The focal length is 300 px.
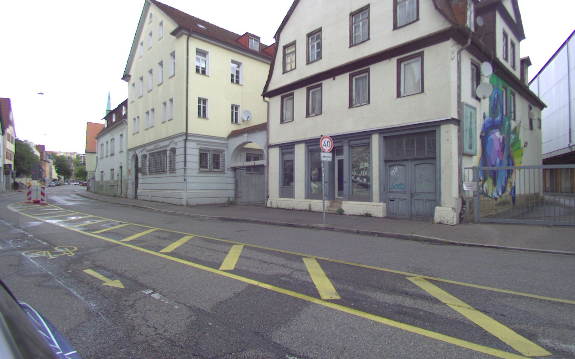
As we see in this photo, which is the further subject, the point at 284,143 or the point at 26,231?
the point at 284,143

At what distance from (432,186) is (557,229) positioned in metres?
3.67

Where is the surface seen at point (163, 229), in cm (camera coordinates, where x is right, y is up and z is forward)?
(-390, -164, 980)

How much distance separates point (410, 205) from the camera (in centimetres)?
1173

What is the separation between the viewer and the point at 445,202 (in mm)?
10602

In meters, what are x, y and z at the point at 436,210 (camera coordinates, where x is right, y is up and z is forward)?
(5.63, -1.15, 10.93)

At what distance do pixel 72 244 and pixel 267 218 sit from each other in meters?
7.02

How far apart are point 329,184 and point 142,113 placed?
58.9 feet

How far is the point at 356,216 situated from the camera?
42.7 feet

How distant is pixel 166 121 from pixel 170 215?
8.17 m

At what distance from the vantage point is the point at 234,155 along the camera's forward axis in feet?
68.4

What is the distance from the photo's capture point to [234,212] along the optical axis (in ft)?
51.4

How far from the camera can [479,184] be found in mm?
10593

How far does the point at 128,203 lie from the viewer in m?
22.3

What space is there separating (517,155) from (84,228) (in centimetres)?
2049

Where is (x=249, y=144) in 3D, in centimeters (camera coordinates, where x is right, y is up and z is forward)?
(-252, 243, 2211)

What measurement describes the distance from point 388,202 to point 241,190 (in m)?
12.0

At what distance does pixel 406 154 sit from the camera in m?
12.0

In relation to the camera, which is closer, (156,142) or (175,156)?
(175,156)

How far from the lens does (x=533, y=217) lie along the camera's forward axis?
38.4 ft

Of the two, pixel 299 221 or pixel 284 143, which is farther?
pixel 284 143

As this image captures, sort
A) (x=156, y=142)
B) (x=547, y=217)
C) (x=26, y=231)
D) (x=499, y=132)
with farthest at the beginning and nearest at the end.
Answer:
(x=156, y=142), (x=499, y=132), (x=547, y=217), (x=26, y=231)

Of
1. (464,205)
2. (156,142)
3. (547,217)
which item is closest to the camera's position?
(464,205)
